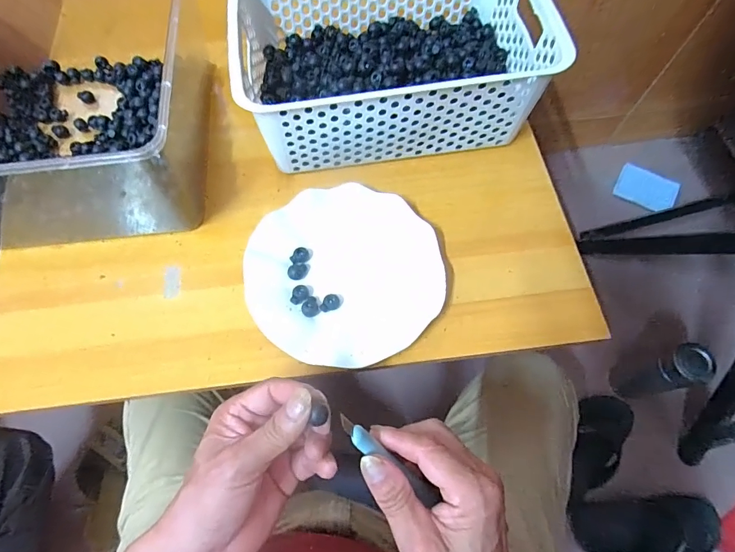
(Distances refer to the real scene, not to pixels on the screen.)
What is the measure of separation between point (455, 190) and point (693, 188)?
0.91m

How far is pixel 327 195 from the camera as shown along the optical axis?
429mm

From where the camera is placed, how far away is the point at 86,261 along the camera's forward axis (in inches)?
16.58

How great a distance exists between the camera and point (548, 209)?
17.42 inches

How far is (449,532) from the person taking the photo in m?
0.26

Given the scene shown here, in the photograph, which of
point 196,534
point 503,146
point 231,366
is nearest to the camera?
point 196,534

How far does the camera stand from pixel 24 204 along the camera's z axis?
0.38m

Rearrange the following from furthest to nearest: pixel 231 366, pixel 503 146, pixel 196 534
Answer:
1. pixel 503 146
2. pixel 231 366
3. pixel 196 534

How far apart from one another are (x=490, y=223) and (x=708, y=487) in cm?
77.6

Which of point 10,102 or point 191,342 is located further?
point 10,102

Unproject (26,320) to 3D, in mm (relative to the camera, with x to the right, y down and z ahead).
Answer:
(-328, 43, 386)

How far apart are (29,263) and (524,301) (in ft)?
1.62

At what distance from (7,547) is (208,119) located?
62.9cm

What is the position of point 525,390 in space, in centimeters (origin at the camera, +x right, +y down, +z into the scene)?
(19.5, 14.2, 53.1)

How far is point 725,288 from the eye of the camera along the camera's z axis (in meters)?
0.92

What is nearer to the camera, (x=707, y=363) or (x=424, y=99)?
(x=424, y=99)

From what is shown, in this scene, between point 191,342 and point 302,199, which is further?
point 302,199

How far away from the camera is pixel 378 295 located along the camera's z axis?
0.40 m

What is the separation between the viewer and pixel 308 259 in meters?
0.41

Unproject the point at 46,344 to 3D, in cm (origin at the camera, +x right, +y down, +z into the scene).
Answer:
(-30.4, 6.4, 38.0)

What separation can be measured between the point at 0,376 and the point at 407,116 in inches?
17.77

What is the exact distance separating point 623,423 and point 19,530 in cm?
100.2

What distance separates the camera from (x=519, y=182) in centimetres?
45.6
